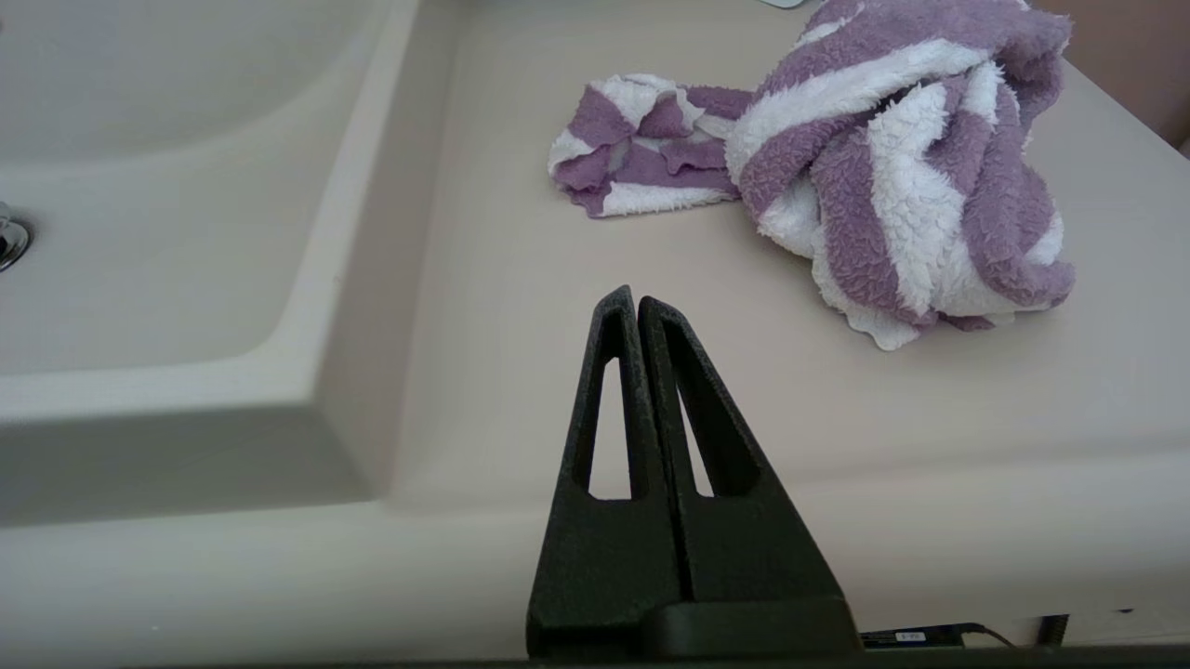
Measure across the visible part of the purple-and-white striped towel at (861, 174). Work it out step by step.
Actual size: about 18.9 cm
Opposite edges: (555, 179), (1035, 172)
Size in pixels = sqrt((1035 - 555)^2 + (179 - 172)^2) = 480 px
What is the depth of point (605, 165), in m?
0.289
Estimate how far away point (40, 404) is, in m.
0.154
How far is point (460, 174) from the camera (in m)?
0.311
